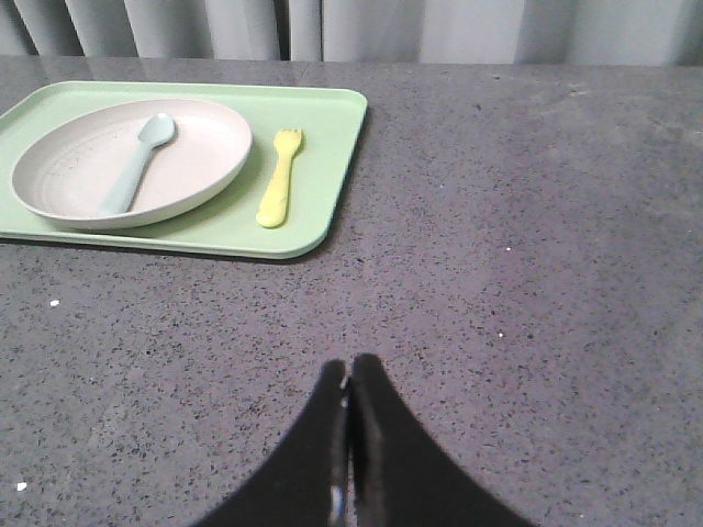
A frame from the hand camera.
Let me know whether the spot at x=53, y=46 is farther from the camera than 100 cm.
Nope
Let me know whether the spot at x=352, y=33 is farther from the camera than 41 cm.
Yep
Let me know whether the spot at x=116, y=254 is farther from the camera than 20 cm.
Yep
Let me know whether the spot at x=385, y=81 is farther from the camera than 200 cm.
Nope
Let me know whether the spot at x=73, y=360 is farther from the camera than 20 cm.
Yep
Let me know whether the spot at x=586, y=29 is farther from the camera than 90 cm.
Nope
